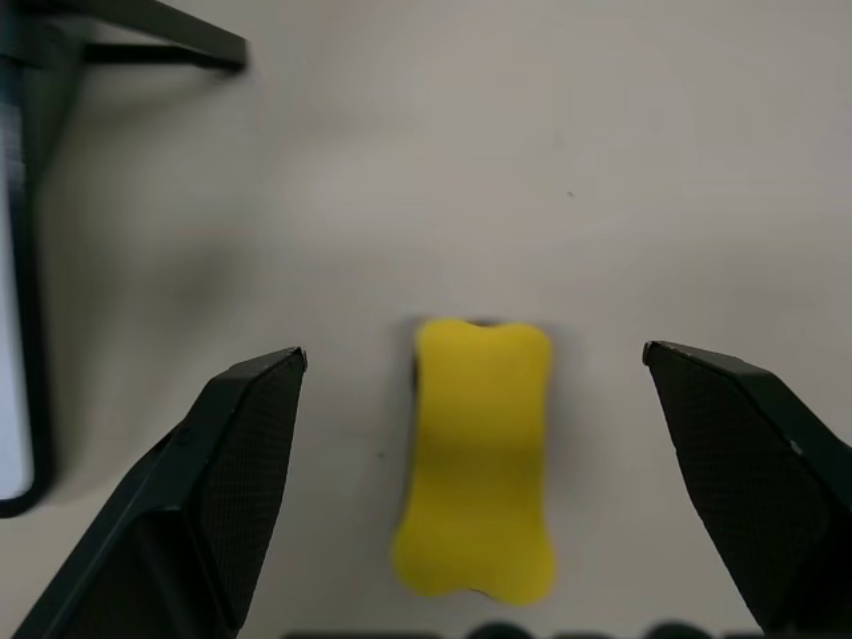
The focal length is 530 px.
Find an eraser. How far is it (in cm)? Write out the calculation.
Location: (482, 454)
Edges: (471, 589), (491, 325)
Size in pixels = √((491 − 471)² + (589 − 325)²) = 265 px
Actual size ≈ 6.9 cm
Depth = focal length × actual size / size in pixels = 530 × 6.9 / 265 = 13.8 cm
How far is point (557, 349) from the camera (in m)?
0.156
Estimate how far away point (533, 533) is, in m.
0.131
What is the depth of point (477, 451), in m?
0.138
